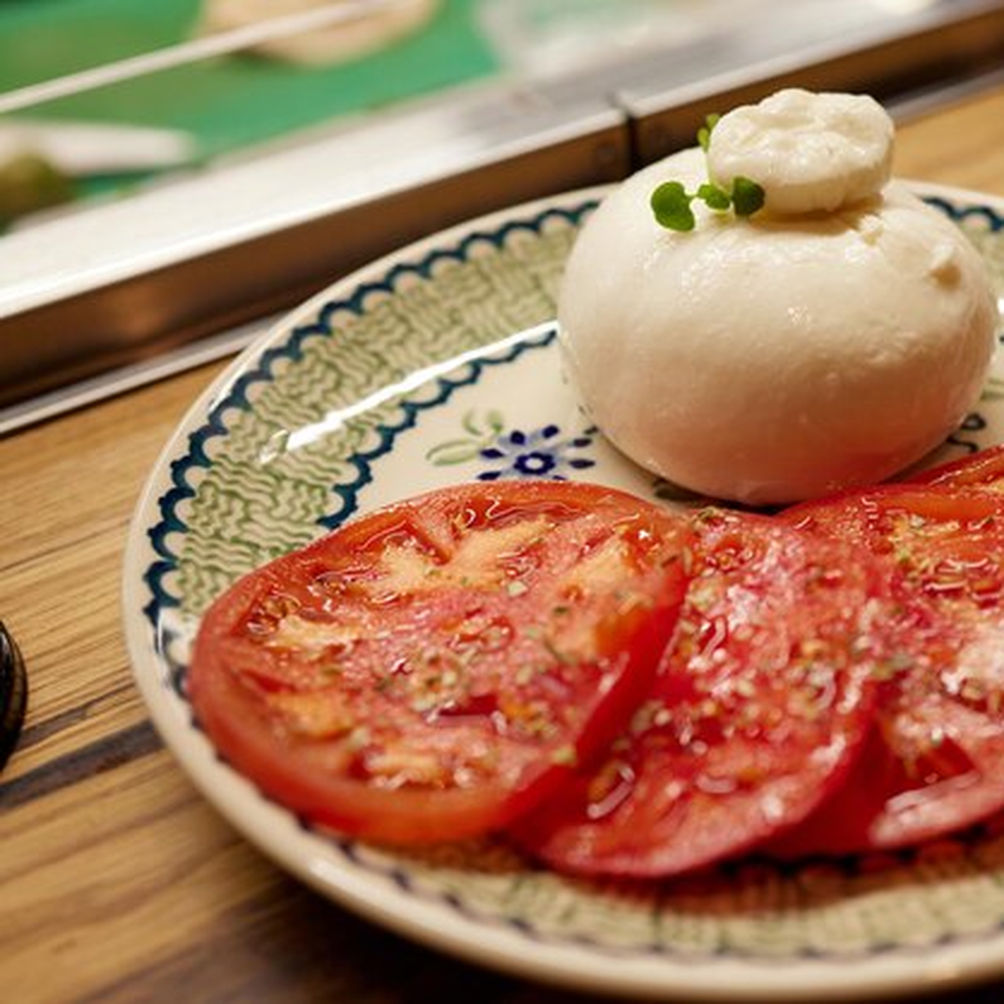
### Before I do anything, I need to know how wide the ball of mozzarella cheese is. (Unit: centimetres) Format: JSON
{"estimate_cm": 8.1}

### Wider than 3 centimeters? I mean the tiny microgreen sprout at (707,193). Format: JSON
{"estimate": false}

### From where this photo was taken, how far away is the tiny microgreen sprout at (707,193) in centimetres? Format: JSON
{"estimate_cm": 41.8}

